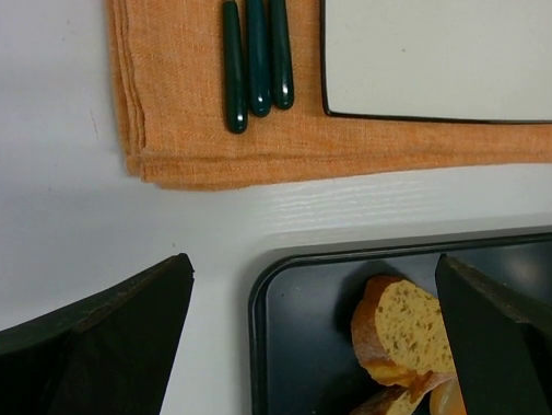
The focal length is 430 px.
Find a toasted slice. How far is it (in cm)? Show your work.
Location: (399, 335)
Endpoints: (384, 276), (411, 387)
Size in pixels = √((411 − 384)² + (387 − 276)²) = 114 px
True size ≈ 9.1 cm
Distance from the camera = focal length × true size ÷ size in pixels = 430 × 9.1 ÷ 114 = 34.3 cm
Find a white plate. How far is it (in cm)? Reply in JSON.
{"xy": [438, 32], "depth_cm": 30.9}
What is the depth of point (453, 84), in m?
0.318
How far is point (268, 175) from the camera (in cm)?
29.9
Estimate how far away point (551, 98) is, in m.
0.340
